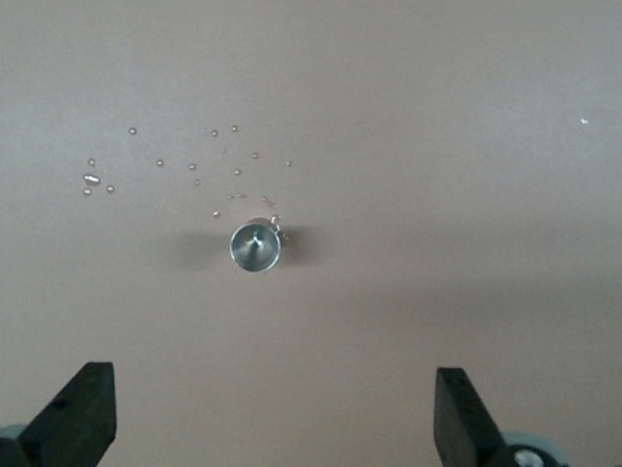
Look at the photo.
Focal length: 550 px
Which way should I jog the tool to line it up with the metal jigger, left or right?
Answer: Left.
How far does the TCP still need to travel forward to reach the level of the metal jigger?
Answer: About 36.9 cm.
